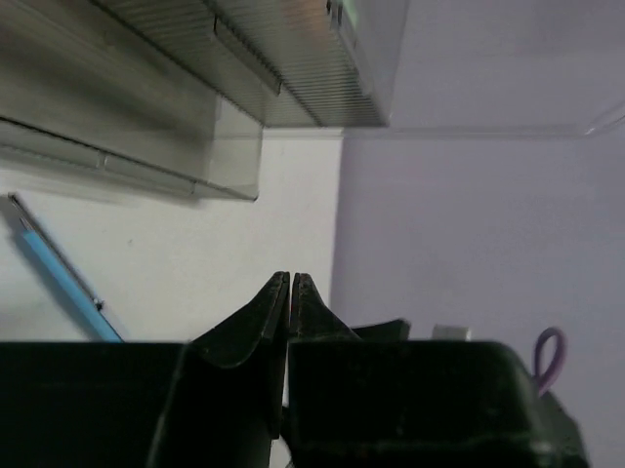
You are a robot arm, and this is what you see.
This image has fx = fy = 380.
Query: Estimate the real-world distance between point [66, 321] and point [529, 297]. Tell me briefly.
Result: Estimated: 70.1 cm.
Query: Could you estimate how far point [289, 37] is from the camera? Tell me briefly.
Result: Estimated at 16.9 cm.
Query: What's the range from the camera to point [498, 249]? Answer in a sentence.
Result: It's roughly 69.1 cm from the lens.
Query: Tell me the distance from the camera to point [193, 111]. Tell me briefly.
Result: Approximately 31.9 cm.
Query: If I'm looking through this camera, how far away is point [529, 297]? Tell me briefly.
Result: 67.1 cm from the camera.
